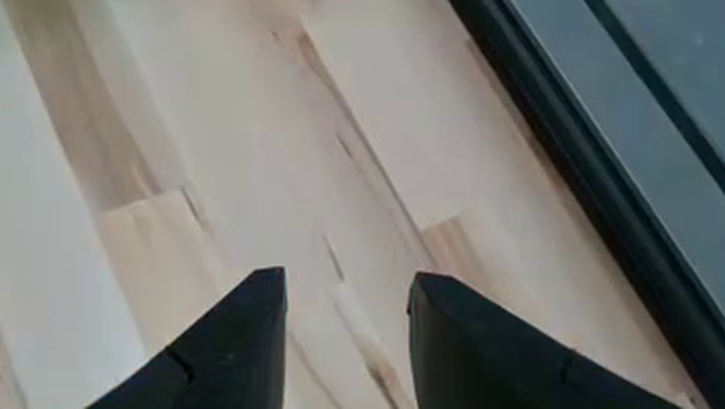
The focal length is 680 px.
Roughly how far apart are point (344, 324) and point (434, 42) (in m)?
0.168

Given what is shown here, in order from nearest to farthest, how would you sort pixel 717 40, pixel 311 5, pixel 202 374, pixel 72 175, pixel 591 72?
pixel 202 374, pixel 72 175, pixel 311 5, pixel 591 72, pixel 717 40

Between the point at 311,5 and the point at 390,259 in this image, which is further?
the point at 311,5

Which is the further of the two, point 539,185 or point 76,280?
point 539,185

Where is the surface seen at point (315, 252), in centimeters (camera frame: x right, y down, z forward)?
(-2.1, 2.0, 28.8)

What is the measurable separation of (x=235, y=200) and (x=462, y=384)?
209 millimetres

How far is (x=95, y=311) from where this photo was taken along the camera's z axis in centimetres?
24.0

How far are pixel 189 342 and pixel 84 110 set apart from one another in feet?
0.732

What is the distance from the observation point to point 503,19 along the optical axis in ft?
1.232

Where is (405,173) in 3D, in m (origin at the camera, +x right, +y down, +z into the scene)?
(0.019, -0.015, 0.324)

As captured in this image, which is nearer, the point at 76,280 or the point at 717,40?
the point at 76,280

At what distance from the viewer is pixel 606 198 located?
0.355 meters

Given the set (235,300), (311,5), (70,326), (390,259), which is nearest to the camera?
(235,300)

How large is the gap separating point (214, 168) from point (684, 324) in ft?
0.766

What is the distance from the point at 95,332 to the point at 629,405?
21.1 cm

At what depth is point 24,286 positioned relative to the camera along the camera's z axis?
23.3 centimetres

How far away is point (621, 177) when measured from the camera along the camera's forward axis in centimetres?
35.9

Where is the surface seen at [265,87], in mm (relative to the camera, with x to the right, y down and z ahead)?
(-46, -55, 311)

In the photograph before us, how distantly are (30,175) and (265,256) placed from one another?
9.8 cm

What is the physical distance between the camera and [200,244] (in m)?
0.267

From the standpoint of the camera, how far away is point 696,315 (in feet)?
1.126

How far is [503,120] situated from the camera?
365 millimetres

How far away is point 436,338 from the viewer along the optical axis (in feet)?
0.303
